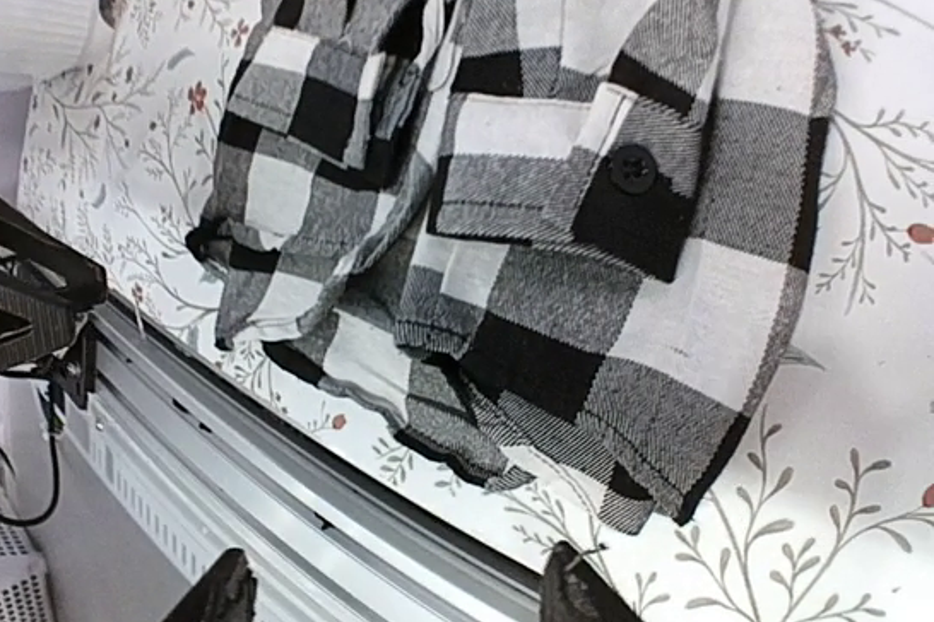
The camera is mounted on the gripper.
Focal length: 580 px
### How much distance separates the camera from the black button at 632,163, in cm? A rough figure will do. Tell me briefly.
14 cm or so.

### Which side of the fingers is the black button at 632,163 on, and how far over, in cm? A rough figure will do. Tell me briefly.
Maybe 6 cm to the right.

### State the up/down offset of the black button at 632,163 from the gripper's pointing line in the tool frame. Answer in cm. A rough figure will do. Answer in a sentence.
Jog 5 cm up.

